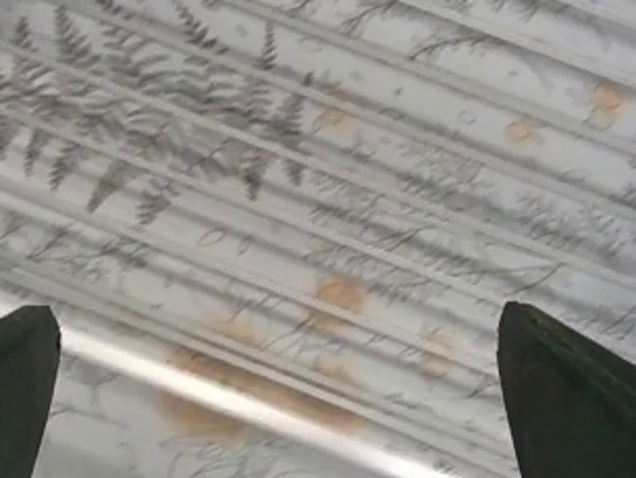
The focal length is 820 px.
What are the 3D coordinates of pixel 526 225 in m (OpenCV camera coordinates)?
(0.085, -0.006, 0.339)

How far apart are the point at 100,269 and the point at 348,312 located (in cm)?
9.9

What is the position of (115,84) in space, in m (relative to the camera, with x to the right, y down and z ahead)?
(-0.084, -0.064, 0.333)

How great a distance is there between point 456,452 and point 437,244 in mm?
82

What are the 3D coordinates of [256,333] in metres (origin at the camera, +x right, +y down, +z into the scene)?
(-0.024, 0.037, 0.322)

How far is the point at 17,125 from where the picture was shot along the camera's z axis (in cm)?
32.7

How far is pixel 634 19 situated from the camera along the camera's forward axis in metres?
0.358

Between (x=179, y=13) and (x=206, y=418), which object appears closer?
(x=206, y=418)

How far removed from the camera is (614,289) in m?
0.338

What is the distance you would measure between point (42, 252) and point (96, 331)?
3.8 centimetres

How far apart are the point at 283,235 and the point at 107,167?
3.02 inches

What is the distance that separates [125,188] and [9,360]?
0.690 ft

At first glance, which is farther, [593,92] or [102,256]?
[593,92]

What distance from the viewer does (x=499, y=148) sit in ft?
1.125

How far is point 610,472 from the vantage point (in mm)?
101

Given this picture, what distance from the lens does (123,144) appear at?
33.0 cm

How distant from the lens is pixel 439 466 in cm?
32.0

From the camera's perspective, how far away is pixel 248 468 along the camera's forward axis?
314mm

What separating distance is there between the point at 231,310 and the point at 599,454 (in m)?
0.230

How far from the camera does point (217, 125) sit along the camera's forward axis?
0.332 m
